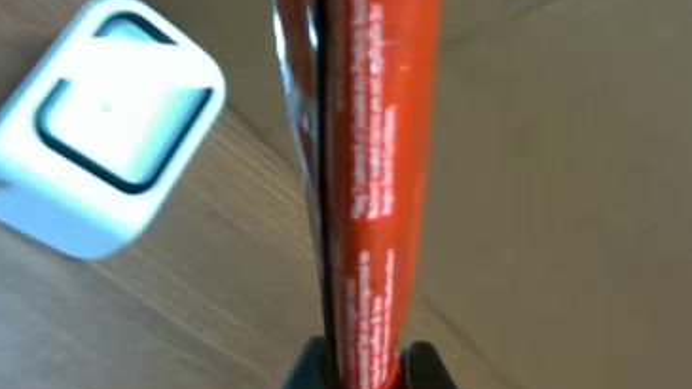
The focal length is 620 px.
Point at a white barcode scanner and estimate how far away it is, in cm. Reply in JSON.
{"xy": [71, 167], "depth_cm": 29.8}
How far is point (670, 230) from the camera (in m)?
0.423
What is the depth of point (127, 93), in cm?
31.3
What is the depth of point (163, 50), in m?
0.325
